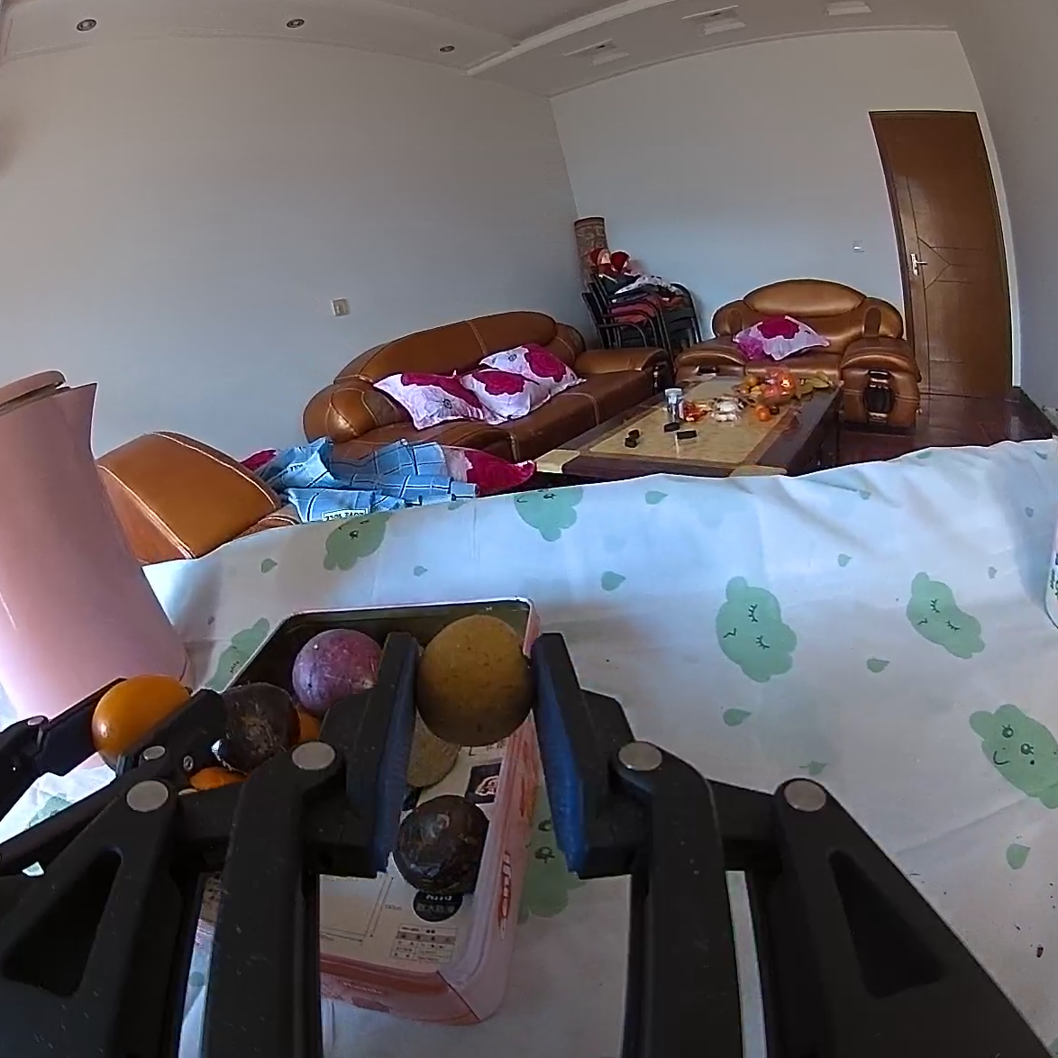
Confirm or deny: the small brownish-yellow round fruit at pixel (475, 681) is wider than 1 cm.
yep
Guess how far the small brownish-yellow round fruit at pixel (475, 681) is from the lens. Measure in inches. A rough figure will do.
4 in
